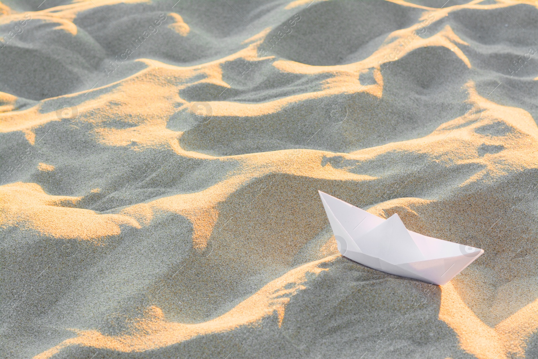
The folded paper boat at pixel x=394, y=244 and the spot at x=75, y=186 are 18.5 in apart.
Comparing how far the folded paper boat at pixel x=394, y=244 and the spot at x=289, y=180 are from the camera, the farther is the spot at x=289, y=180.
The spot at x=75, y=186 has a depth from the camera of 33.7 in.
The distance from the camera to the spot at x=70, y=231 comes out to 29.2 in.
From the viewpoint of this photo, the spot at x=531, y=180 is 32.2 in away.
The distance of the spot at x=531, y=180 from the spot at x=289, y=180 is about 13.3 in.
